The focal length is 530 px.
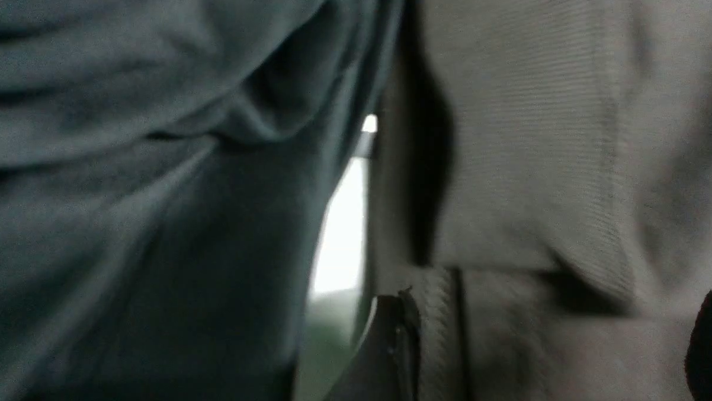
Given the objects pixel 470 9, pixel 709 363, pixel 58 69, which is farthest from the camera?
pixel 470 9

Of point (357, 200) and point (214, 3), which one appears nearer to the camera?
point (214, 3)

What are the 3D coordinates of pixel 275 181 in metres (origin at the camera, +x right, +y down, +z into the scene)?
(-0.018, -0.004, 0.119)

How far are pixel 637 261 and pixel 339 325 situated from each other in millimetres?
91

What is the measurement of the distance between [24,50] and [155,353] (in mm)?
61

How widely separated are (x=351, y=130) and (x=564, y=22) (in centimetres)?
7.0

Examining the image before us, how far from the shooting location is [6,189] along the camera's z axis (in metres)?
0.095

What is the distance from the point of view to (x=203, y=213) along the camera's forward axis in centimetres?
11.6

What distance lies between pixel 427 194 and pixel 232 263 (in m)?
0.057

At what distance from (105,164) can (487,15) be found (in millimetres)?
105

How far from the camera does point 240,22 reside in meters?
0.098

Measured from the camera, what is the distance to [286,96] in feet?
0.380

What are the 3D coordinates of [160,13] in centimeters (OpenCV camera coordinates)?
(-3.3, -3.1, 9.1)

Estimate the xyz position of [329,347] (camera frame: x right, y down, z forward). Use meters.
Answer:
(-0.007, 0.038, 0.137)

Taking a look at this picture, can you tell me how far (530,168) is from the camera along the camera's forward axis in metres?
0.149

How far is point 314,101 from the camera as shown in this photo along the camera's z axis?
0.390 feet

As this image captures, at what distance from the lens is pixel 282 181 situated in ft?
0.393

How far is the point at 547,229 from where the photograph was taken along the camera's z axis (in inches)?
5.95

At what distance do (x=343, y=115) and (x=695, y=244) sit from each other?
0.122 metres

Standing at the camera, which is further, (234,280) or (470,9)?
(470,9)

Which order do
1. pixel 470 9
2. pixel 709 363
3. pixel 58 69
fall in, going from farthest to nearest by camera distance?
pixel 470 9
pixel 709 363
pixel 58 69

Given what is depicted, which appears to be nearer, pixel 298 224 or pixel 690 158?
pixel 298 224

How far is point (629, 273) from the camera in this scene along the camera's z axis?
156 millimetres
